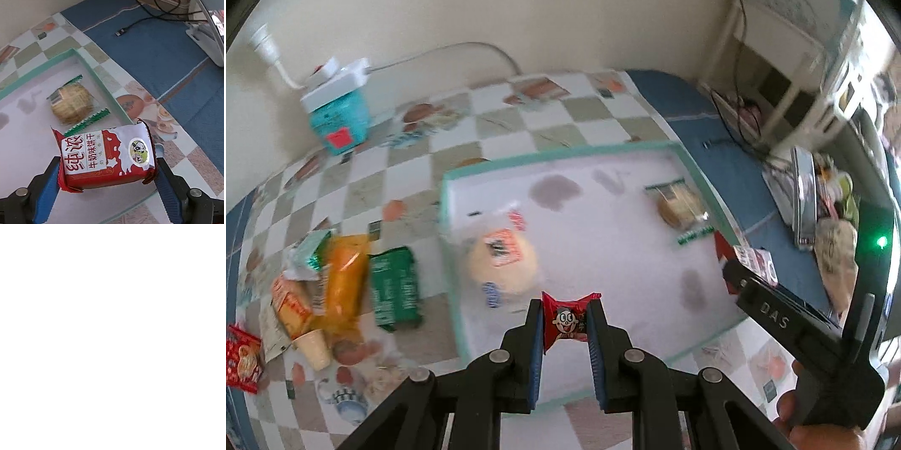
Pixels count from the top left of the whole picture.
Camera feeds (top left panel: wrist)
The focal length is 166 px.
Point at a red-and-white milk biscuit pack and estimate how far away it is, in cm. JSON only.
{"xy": [108, 160], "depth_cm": 10.3}
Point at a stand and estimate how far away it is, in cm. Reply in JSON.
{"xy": [206, 43], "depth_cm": 23.9}
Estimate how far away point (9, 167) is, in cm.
19.4
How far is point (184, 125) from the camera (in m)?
0.18
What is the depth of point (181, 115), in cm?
19.0
